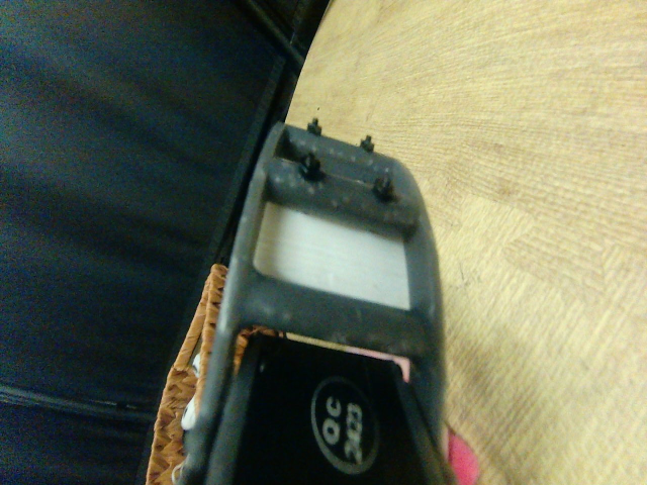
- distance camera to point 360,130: 27 cm.
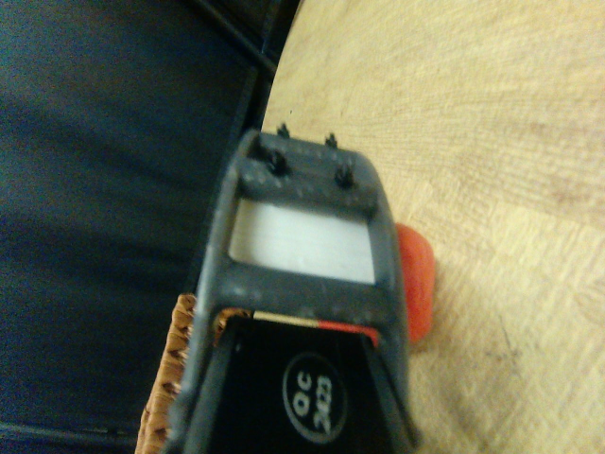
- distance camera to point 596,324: 6 cm.
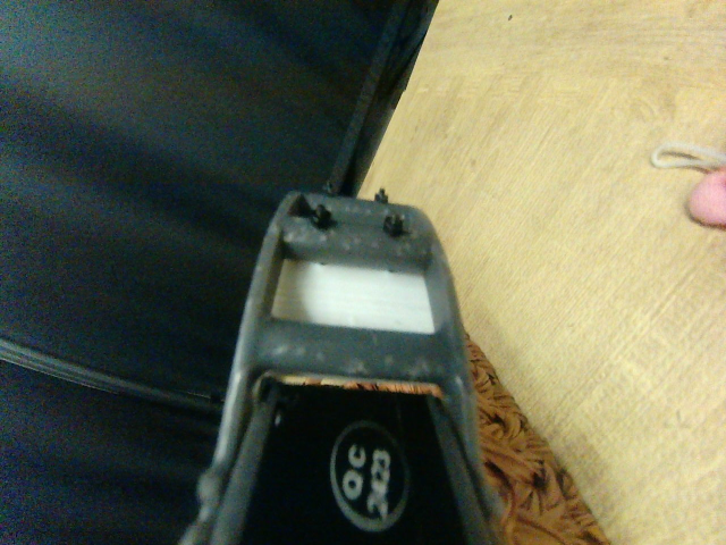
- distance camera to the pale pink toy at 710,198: 13 cm.
